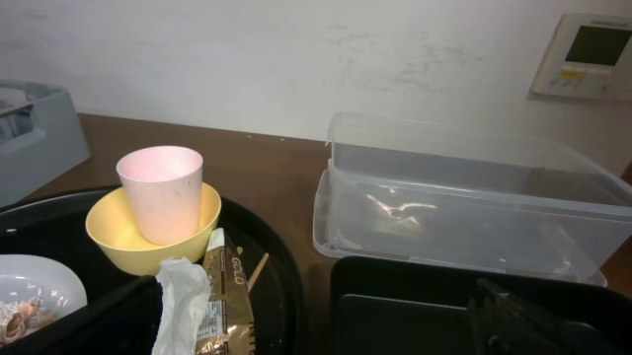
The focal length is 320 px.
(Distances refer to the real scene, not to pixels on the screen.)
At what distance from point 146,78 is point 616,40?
31.12 inches

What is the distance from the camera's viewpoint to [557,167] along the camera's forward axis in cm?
43.1

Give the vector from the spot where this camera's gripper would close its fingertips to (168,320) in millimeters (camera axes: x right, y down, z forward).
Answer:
(-90, 56, 104)

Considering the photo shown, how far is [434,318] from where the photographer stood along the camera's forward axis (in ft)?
0.958

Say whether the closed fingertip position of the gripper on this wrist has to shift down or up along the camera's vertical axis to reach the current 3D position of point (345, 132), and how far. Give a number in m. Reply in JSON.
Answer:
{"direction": "up", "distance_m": 0.097}

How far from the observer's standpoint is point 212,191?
1.121 feet

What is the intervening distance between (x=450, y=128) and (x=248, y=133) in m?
0.369

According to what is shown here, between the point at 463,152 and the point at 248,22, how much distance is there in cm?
40.6

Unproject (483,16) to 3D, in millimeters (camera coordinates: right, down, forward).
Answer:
(268, -253, 501)

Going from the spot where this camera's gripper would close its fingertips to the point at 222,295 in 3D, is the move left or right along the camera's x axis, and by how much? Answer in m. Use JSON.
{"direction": "left", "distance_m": 0.070}

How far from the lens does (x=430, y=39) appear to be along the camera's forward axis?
525 mm

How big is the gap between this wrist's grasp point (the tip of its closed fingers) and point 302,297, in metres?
0.196

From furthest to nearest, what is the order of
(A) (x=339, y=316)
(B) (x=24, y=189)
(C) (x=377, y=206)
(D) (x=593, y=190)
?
1. (B) (x=24, y=189)
2. (D) (x=593, y=190)
3. (C) (x=377, y=206)
4. (A) (x=339, y=316)

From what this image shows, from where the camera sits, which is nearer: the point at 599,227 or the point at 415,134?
the point at 599,227

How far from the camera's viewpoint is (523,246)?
0.333 meters

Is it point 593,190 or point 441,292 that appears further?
point 593,190

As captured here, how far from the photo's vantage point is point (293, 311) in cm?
27.4

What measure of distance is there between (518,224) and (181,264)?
1.013ft

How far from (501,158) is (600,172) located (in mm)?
127

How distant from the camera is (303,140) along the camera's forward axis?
628mm

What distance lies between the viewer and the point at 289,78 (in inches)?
22.70

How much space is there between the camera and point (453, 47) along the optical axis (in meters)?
0.527

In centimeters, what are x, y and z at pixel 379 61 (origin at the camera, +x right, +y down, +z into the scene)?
(11.4, -19.7, 54.9)

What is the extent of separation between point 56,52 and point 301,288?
648mm

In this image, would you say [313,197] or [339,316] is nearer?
[339,316]

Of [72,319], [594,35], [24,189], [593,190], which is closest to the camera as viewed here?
[72,319]

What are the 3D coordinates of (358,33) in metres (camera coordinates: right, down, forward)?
(0.076, -0.238, 0.530)
